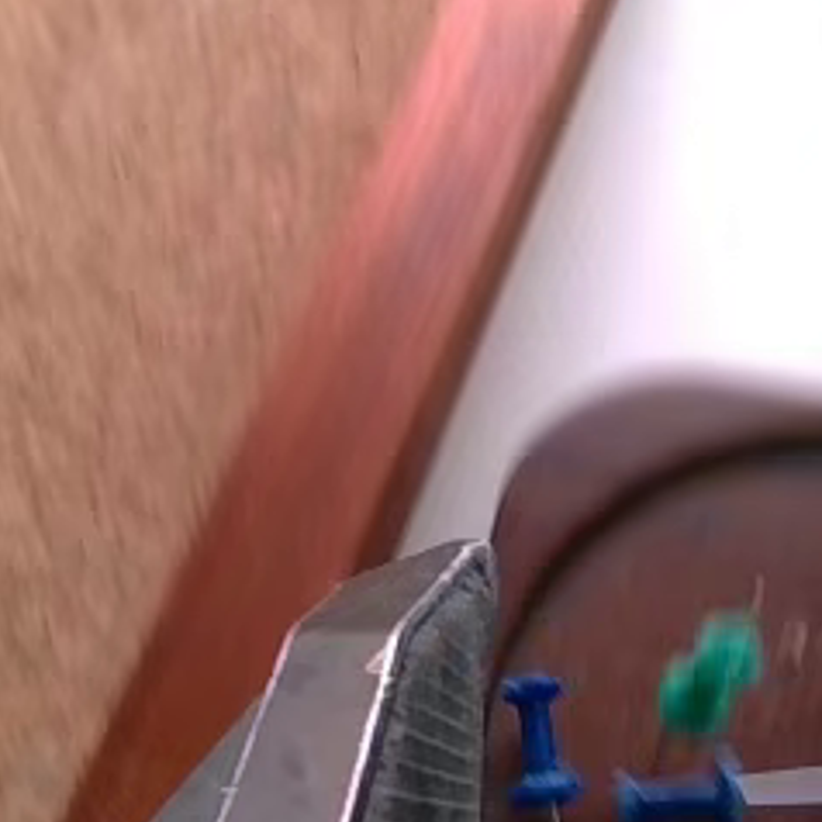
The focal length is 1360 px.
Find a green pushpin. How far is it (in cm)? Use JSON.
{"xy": [699, 685], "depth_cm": 14.2}
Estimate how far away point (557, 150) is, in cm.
19.0
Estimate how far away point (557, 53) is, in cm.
18.5
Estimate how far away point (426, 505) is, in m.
0.16
